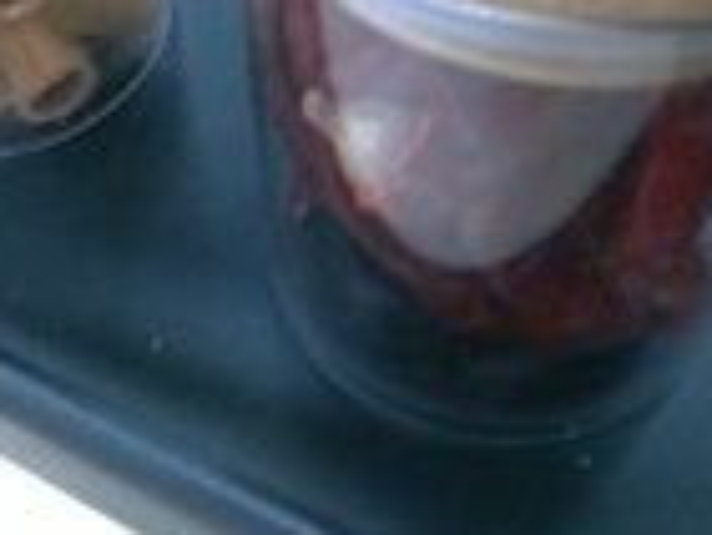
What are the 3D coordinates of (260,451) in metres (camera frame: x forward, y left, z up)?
(0.150, 0.013, -0.025)

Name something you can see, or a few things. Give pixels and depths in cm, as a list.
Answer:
- chilli jar (578, 68): 8.7 cm

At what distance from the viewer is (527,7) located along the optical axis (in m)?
0.080

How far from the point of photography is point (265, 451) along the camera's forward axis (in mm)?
150

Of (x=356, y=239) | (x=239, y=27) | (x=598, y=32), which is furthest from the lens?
(x=239, y=27)

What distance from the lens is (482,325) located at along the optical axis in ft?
0.415

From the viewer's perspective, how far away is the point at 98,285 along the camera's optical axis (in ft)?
0.534

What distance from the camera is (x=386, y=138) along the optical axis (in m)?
0.103

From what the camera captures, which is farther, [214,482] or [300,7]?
[214,482]

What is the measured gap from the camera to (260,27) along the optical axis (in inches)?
4.27

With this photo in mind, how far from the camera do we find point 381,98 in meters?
0.098

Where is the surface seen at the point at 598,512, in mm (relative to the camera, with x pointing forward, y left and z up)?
(149, -30, -31)

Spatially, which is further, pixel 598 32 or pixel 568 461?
pixel 568 461

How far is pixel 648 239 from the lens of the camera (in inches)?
4.45

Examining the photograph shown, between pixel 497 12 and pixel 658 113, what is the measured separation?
0.065 feet

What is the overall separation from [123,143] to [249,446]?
57mm

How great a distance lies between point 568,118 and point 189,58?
0.348ft

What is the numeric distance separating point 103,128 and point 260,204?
30 mm
